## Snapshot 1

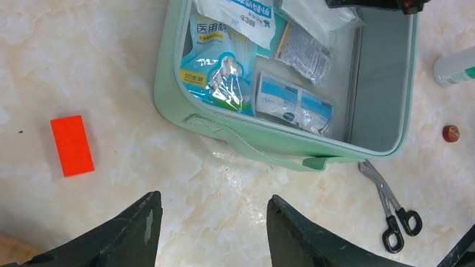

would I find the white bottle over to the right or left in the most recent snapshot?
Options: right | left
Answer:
right
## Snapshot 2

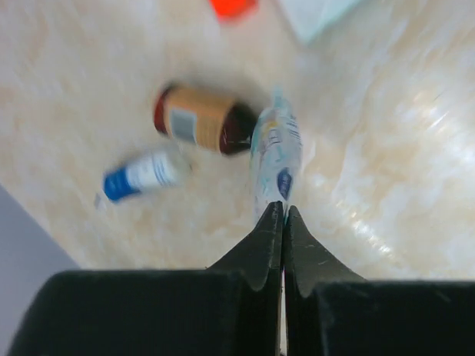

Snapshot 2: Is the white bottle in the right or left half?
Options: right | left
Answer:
left
